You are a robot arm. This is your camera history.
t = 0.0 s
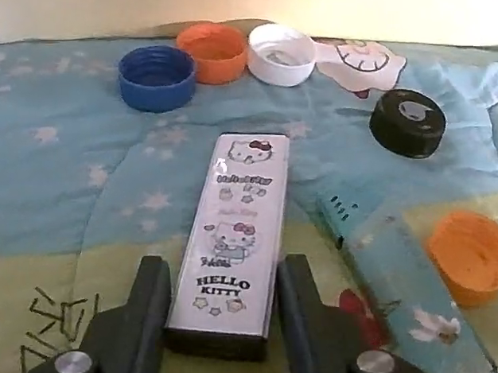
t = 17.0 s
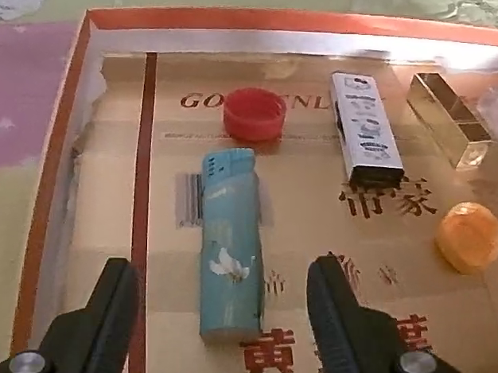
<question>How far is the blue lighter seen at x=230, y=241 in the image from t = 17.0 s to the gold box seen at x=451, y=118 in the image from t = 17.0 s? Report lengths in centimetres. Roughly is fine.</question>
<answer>14</answer>
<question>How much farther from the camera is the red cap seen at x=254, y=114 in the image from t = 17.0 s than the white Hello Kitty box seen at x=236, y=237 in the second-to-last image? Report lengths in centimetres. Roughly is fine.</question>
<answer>10</answer>
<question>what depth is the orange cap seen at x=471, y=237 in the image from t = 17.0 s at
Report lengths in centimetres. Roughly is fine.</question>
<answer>19</answer>
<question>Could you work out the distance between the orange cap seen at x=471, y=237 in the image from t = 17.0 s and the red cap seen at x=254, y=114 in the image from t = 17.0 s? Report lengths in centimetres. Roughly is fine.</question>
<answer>12</answer>
